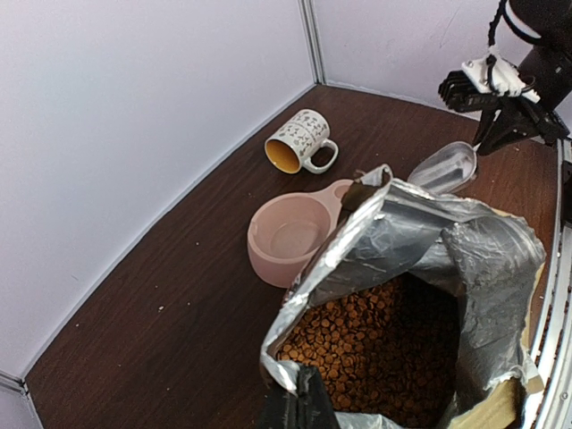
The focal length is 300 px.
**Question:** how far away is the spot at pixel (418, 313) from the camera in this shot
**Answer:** 14.8 in.

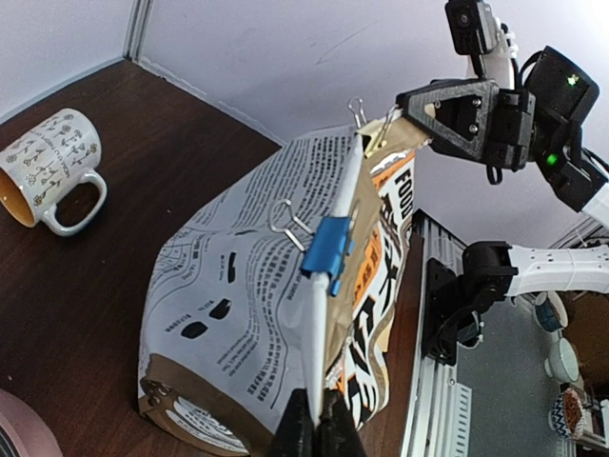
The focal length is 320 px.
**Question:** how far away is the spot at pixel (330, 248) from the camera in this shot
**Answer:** 4.2 in.

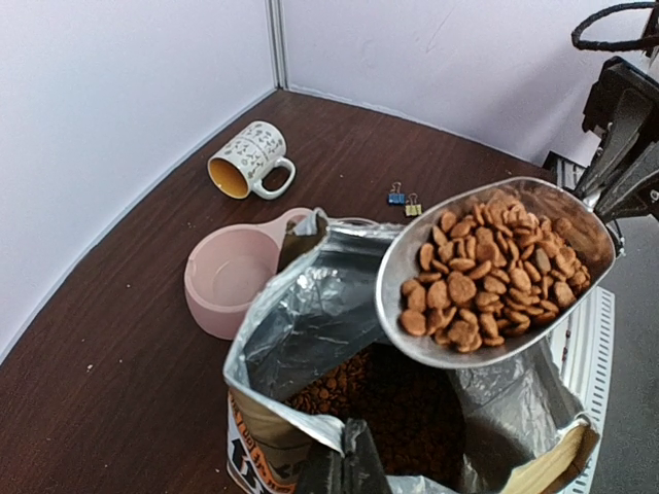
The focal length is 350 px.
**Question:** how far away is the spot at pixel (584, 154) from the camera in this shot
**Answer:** 24.4 in.

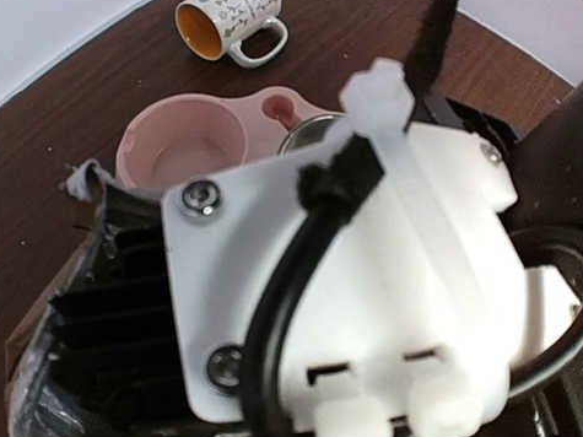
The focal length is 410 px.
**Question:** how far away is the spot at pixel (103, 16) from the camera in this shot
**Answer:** 21.5 in.

